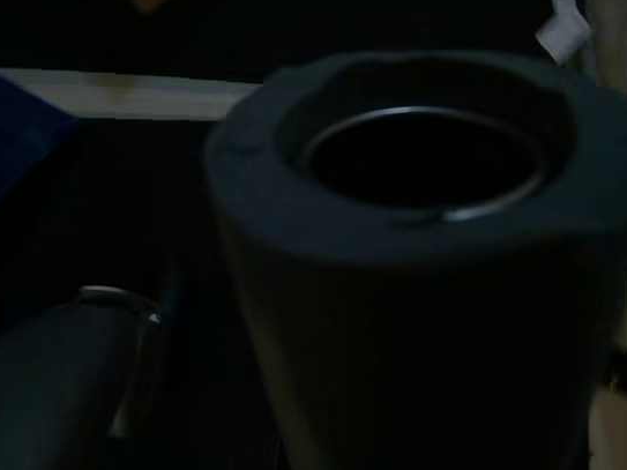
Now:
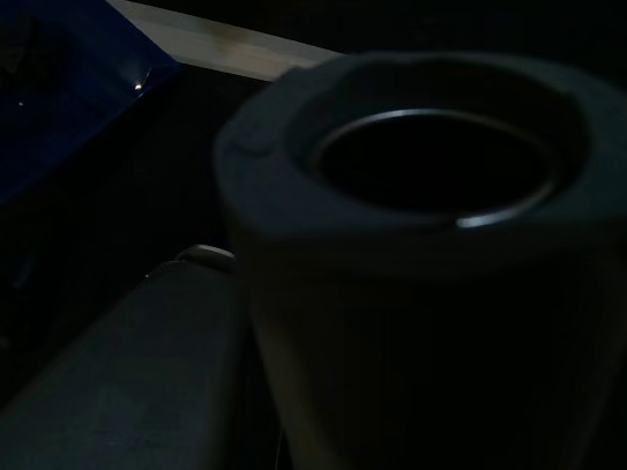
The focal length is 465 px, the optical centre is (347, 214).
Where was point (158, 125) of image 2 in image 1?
[69, 180]
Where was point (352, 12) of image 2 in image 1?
[236, 42]
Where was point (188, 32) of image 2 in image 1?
[83, 88]
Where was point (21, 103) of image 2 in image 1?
out of view
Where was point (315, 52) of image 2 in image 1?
[208, 85]
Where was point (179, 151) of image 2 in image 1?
[94, 201]
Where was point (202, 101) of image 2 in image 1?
[108, 149]
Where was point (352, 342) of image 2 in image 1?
on the gripper
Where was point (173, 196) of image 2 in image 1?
[96, 245]
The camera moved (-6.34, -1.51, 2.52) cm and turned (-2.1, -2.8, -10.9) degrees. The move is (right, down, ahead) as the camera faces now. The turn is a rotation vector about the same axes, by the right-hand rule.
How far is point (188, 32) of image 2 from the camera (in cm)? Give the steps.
Same point in image 1: (83, 88)
Lens distortion: too large to triangulate
Estimated depth: about 45.9 cm
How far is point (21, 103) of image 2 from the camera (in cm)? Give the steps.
Same point in image 1: out of view, so can't triangulate
Estimated depth: about 45.4 cm
